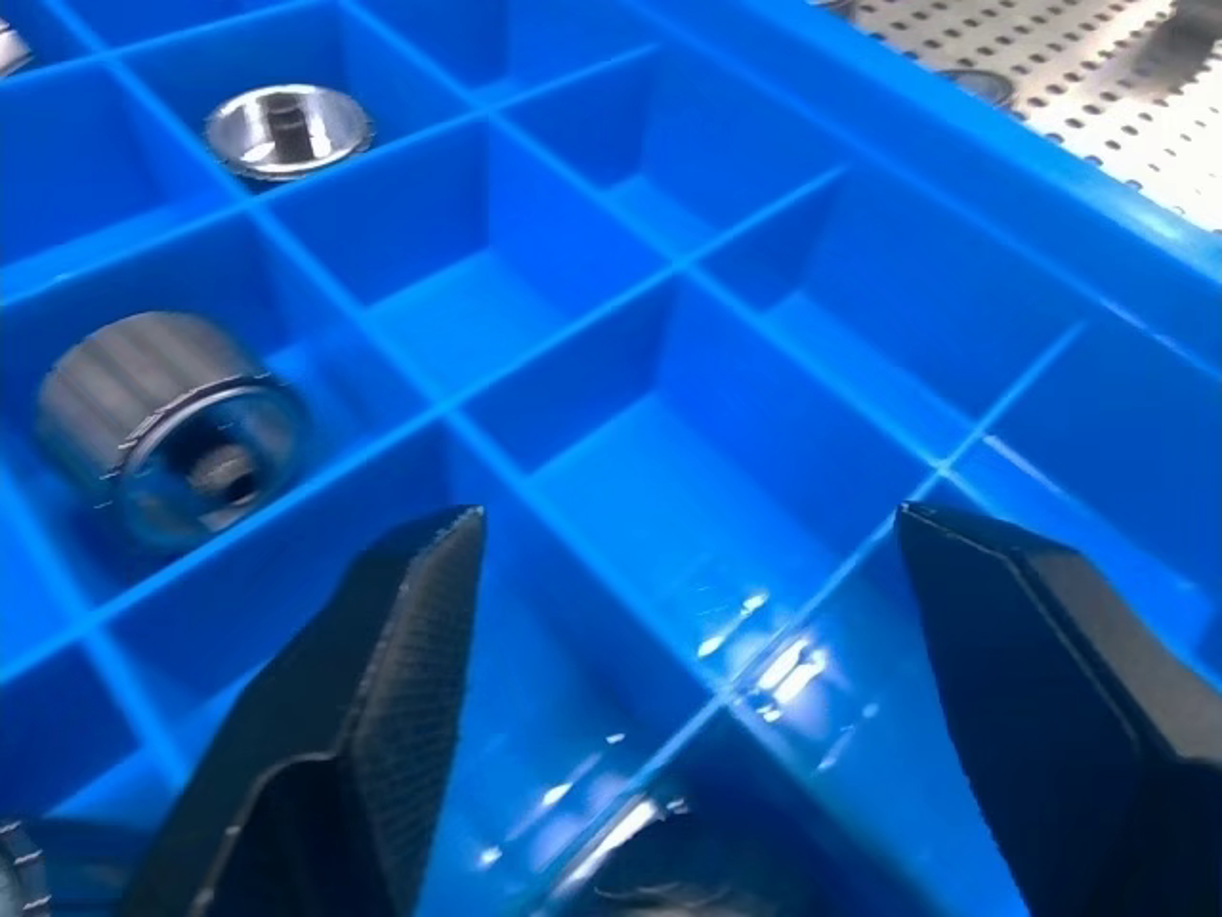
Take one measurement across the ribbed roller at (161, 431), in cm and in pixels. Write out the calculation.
Actual size ≈ 3.5 cm
Edge pixels: (97, 506), (236, 344)
Apparent size = √((236 − 97)² + (506 − 344)²) = 213 px
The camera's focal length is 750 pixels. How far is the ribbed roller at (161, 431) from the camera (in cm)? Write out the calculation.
Distance = focal length × actual size ÷ apparent size = 750 × 3.5 ÷ 213 = 12.3 cm
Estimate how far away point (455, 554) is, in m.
0.092
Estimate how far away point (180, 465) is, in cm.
12.6
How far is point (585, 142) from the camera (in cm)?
18.9
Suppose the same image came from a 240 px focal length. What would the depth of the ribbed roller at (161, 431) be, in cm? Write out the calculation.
Distance = focal length × actual size ÷ apparent size = 240 × 3.5 ÷ 213 = 3.9 cm
